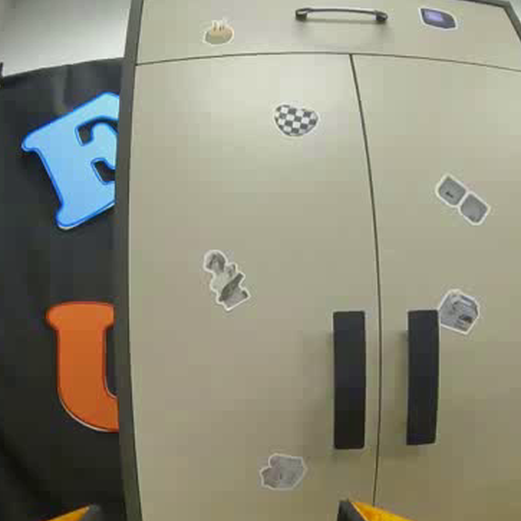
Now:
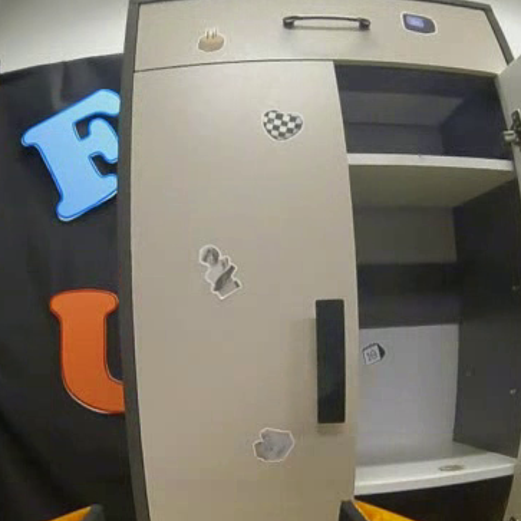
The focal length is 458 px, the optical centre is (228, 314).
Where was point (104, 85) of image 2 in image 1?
[107, 88]
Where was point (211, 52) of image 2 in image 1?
[219, 44]
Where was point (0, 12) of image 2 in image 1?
[5, 16]
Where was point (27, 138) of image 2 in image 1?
[28, 143]
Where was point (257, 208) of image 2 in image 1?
[268, 210]
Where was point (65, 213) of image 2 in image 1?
[65, 221]
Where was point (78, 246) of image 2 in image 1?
[77, 255]
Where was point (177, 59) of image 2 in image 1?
[182, 52]
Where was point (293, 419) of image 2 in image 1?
[305, 443]
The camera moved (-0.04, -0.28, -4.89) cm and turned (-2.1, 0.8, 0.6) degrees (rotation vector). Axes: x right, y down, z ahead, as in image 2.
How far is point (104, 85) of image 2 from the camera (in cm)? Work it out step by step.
Same point in image 1: (107, 88)
Lens distortion: too large to triangulate
Depth ~ 95.5 cm
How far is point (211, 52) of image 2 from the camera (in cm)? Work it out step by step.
Same point in image 1: (219, 44)
Lens distortion: too large to triangulate
Depth ~ 47.9 cm
